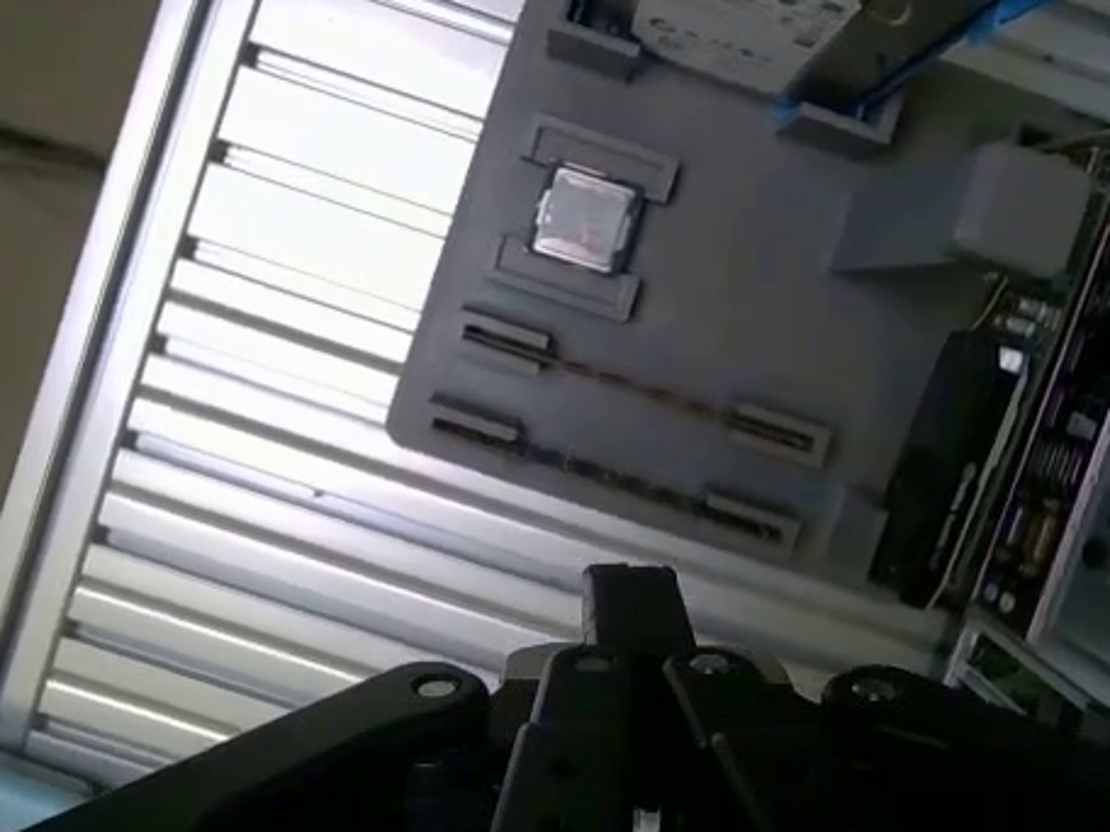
the processor chip measured width (centimetres)	3.6
the processor chip depth (centimetres)	35.6
